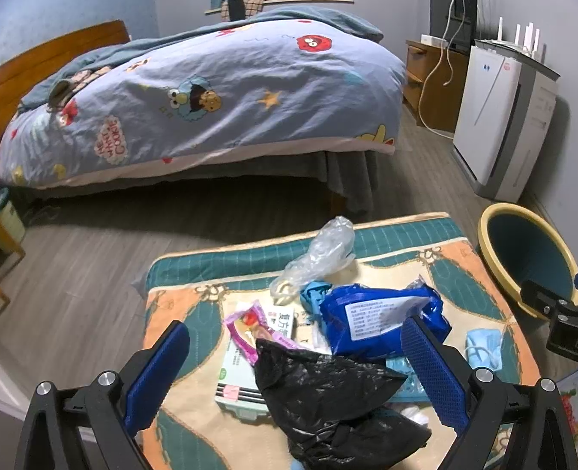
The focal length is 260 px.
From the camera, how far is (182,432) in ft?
0.69

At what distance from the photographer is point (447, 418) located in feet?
0.19

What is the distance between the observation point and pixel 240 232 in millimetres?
755

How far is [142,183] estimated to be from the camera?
0.78 m

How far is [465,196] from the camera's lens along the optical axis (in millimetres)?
837

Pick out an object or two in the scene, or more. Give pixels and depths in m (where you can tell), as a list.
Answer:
- bin [489,239]: 0.337 m
- white box [238,378]: 0.244 m
- pink wrapper [249,333]
- blue face mask [485,348]: 0.220 m
- padded desk [193,449]: 0.198 m
- crumpled black bag [335,406]: 0.152 m

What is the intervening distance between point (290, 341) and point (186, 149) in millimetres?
555

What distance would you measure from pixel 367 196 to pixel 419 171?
433 millimetres

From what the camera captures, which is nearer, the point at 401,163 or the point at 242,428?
the point at 242,428

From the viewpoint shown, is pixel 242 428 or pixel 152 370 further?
pixel 242 428

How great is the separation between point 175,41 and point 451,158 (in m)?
1.26

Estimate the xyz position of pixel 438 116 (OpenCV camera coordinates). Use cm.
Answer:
(83.5, -68.1, 121.5)

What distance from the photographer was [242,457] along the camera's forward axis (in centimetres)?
19.5

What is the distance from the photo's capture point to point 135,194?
952mm

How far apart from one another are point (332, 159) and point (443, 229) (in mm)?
304

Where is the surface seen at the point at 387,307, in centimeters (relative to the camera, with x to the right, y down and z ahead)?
(9.7, 7.1, 24.1)

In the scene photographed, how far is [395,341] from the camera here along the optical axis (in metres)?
0.23

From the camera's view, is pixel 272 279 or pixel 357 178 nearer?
pixel 272 279
